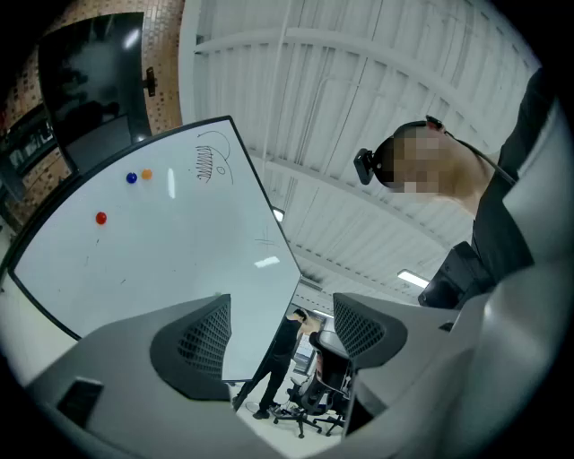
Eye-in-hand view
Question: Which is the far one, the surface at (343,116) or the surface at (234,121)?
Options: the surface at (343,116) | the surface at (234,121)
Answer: the surface at (234,121)

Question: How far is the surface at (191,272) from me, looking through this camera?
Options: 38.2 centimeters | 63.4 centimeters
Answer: 38.2 centimeters

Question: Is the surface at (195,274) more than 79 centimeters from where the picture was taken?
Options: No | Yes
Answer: No

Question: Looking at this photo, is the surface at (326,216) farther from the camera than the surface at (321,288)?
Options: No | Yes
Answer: No

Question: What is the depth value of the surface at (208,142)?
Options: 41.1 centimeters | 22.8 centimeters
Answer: 41.1 centimeters

